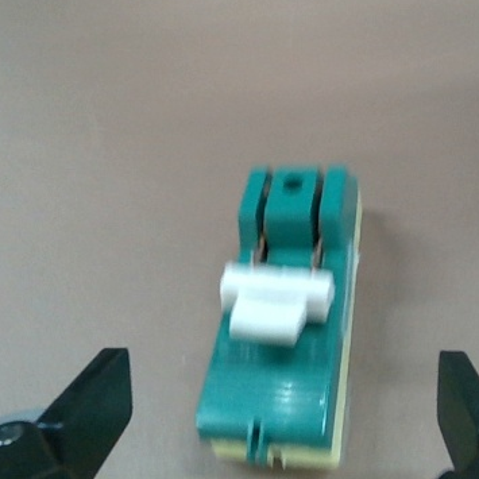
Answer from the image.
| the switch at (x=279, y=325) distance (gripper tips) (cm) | 1.7 |
